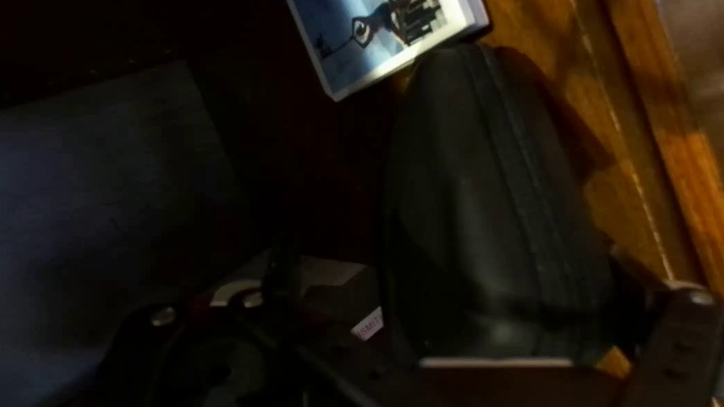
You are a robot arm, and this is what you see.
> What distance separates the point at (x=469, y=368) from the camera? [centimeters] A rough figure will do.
It's 10 cm away.
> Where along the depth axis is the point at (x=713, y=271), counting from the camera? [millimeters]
Around 193 mm.
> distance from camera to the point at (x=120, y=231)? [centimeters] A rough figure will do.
Roughly 45 cm.
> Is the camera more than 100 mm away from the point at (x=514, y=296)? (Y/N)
Y.
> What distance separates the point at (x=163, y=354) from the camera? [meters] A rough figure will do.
It's about 0.09 m away.
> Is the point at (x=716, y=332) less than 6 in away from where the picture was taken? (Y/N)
Y.
